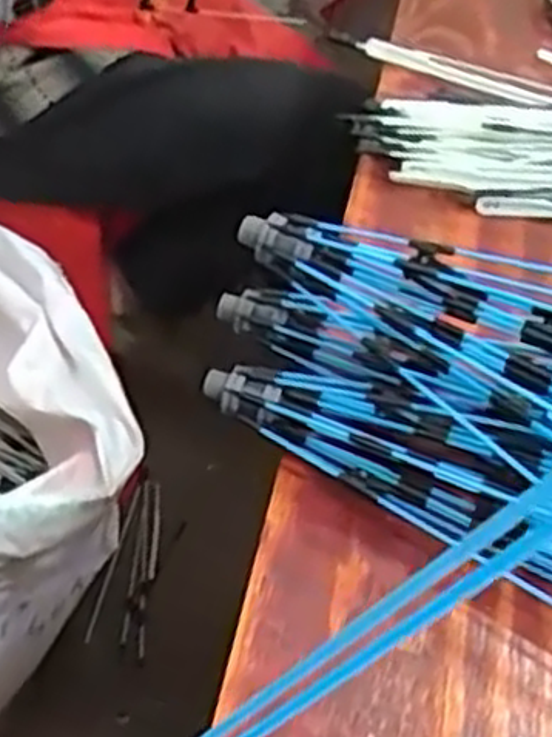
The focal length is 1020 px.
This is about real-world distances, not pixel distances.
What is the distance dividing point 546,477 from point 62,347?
1.808 feet

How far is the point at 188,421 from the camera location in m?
1.248

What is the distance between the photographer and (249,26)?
1.031 metres

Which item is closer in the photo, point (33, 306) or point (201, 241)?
point (33, 306)

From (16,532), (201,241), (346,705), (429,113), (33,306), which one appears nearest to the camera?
(346,705)

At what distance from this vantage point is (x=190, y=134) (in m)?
0.946

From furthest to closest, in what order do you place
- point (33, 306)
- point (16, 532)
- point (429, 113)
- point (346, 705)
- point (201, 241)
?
point (201, 241)
point (33, 306)
point (16, 532)
point (429, 113)
point (346, 705)

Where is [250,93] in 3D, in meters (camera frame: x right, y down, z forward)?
(-0.023, -0.248, 0.922)

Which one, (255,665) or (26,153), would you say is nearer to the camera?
(255,665)

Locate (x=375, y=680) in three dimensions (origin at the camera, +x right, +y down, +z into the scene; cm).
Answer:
(4.0, 12.6, 41.1)

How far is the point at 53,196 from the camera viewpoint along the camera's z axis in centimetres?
101.7

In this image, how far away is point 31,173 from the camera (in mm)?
1005

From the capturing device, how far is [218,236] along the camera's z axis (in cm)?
100.8

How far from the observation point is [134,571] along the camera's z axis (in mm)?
1237

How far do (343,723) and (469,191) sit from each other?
0.347m

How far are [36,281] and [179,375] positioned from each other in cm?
35.0

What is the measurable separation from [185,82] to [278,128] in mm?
95

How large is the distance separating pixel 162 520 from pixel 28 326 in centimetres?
43.6

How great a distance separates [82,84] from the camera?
92.4 cm

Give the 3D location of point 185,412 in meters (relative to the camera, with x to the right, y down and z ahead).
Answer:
(-0.110, 0.054, 1.246)

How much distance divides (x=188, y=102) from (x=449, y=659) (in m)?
0.644

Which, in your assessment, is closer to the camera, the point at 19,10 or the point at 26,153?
the point at 19,10

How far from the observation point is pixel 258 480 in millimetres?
1229
